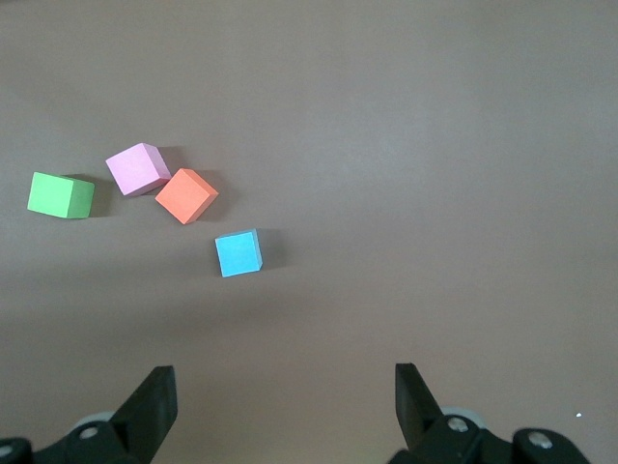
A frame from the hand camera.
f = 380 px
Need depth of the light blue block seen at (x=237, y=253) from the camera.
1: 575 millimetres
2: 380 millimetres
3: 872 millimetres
1
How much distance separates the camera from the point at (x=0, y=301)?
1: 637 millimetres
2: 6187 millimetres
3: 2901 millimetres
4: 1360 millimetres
1
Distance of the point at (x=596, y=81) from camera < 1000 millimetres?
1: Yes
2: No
1
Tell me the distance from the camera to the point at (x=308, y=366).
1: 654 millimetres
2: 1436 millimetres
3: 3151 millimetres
1
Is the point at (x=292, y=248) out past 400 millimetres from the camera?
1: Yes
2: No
1
